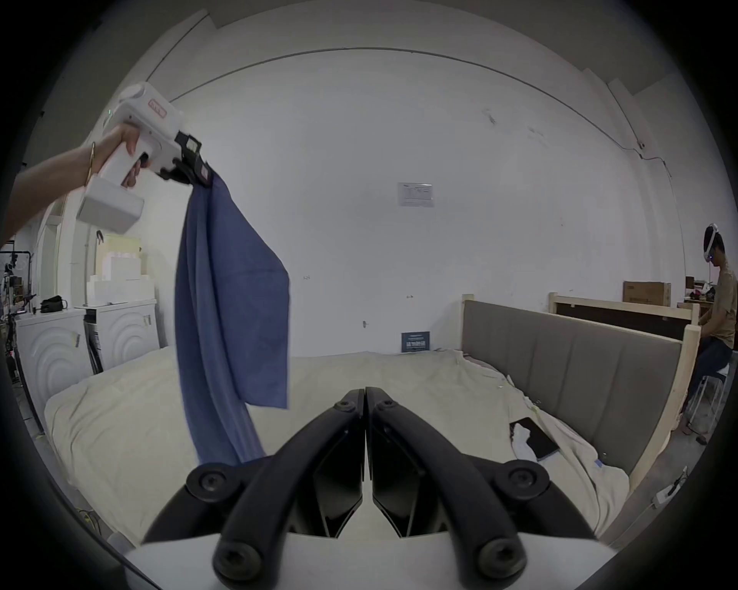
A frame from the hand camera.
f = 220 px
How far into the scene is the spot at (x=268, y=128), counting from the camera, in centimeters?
116.9 cm
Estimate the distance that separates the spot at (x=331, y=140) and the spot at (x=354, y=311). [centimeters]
112.9 cm
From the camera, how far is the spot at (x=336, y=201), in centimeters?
122.6 cm
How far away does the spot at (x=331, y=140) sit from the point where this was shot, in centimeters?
119.5 cm
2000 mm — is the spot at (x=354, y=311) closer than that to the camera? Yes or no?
yes
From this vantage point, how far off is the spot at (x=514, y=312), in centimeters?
69.5 cm
